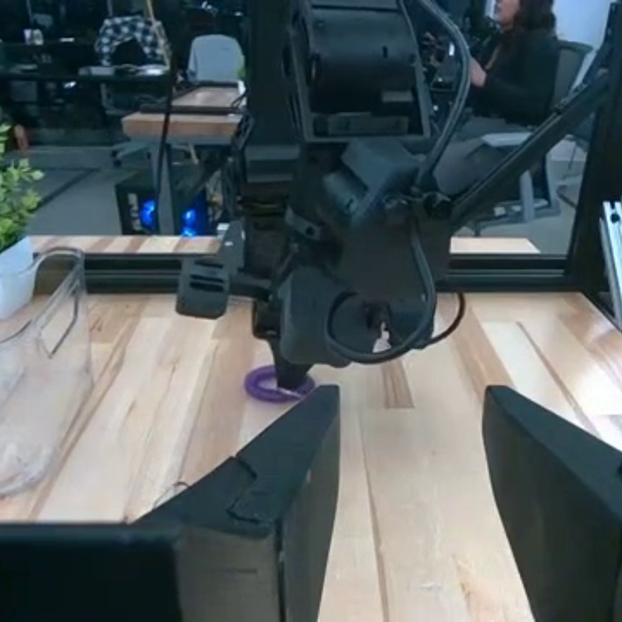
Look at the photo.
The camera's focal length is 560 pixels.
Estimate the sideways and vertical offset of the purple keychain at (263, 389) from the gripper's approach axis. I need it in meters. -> 0.093 to the left, 0.155 down
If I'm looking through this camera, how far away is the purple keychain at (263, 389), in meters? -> 0.454
